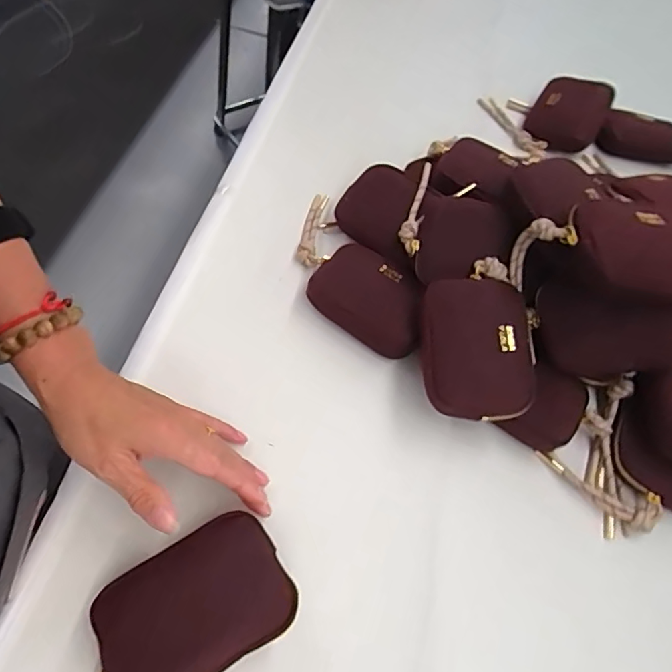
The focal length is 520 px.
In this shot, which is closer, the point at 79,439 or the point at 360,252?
the point at 79,439

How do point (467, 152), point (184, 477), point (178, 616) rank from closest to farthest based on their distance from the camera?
point (178, 616) → point (184, 477) → point (467, 152)

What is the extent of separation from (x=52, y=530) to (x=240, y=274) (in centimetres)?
25.4

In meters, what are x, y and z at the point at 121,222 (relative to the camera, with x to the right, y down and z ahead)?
(-0.724, -0.384, 1.739)

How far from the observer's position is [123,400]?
320mm

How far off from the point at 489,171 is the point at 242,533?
1.245ft

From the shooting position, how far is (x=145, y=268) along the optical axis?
177.3 centimetres

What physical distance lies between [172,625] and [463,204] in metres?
0.374

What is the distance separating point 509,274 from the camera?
1.408 ft

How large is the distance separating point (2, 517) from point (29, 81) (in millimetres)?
1784

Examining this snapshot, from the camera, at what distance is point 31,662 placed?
30.8 cm

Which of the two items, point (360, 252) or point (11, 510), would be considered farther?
point (360, 252)

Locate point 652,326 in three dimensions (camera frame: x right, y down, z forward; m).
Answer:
(0.242, -0.007, 0.400)

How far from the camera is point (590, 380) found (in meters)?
0.438

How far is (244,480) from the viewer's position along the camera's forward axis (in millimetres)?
334

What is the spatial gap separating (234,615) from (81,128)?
175.1cm

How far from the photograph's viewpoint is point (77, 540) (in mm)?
343

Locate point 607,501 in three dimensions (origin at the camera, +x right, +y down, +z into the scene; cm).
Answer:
(20.6, 12.6, 39.6)

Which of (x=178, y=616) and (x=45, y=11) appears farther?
(x=45, y=11)

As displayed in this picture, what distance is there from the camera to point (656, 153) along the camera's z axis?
2.048 ft

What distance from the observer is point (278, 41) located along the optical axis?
1.207 m

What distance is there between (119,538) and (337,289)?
251mm

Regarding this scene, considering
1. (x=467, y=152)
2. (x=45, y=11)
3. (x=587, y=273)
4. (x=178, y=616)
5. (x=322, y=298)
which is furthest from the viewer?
(x=45, y=11)
